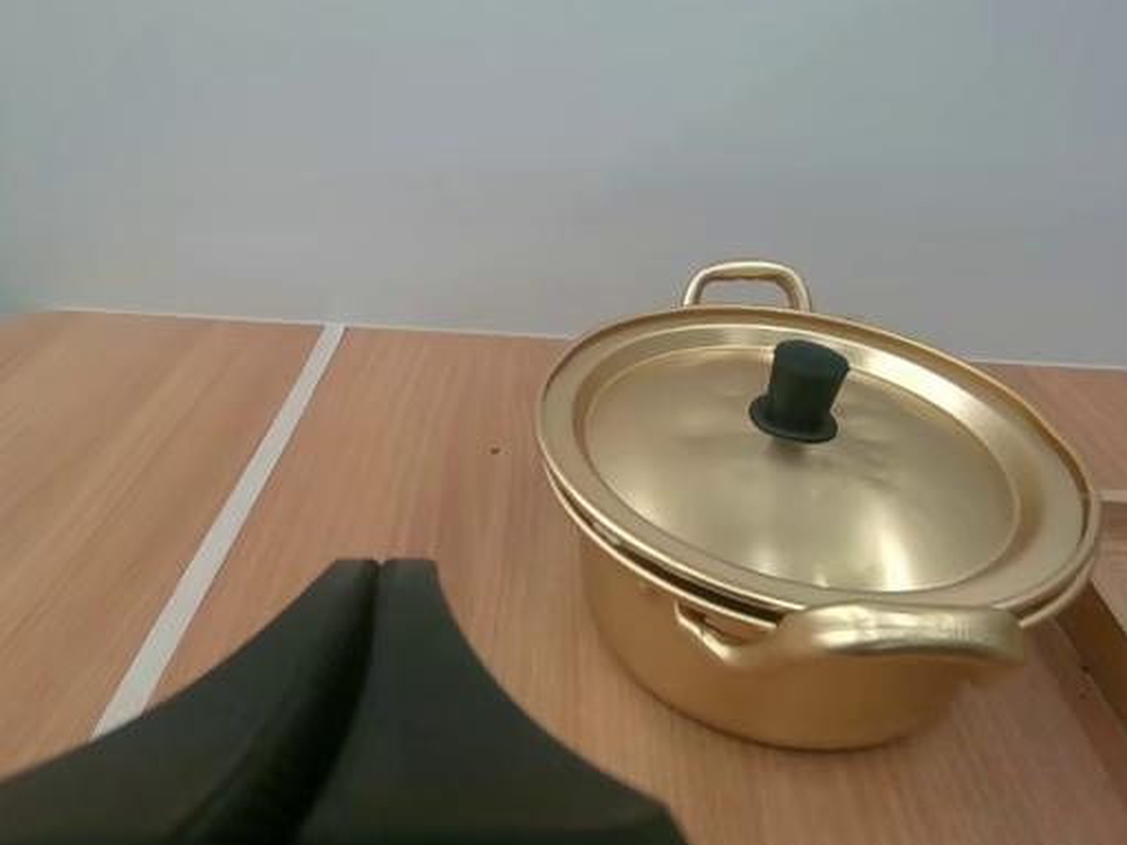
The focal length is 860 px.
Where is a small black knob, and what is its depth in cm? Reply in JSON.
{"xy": [808, 371], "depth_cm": 26.0}
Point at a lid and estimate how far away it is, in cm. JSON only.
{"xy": [795, 460], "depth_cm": 26.0}
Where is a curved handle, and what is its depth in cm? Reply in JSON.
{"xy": [947, 636], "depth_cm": 18.2}
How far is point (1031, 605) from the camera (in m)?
0.212
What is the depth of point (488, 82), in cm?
43.0
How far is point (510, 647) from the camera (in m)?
0.296
